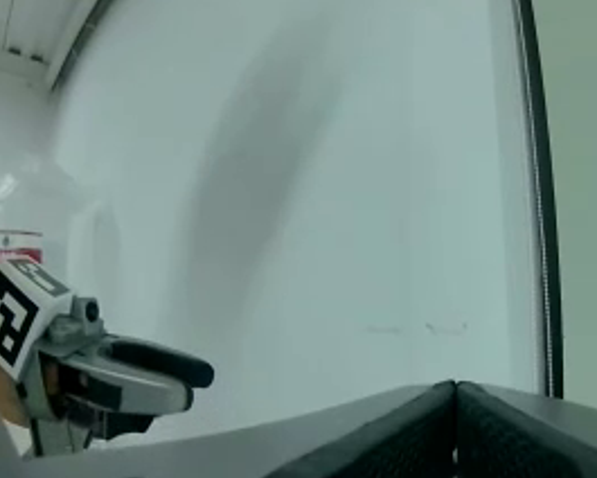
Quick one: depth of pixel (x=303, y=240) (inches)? 16.9
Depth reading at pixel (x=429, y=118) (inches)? 12.2
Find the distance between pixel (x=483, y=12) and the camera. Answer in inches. 10.6
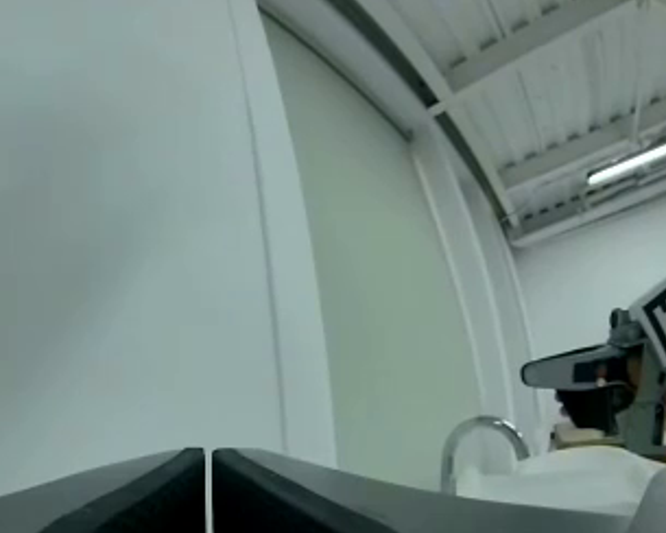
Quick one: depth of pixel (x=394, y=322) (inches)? 42.5
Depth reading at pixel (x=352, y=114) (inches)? 59.5
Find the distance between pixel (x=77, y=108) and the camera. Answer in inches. 9.3
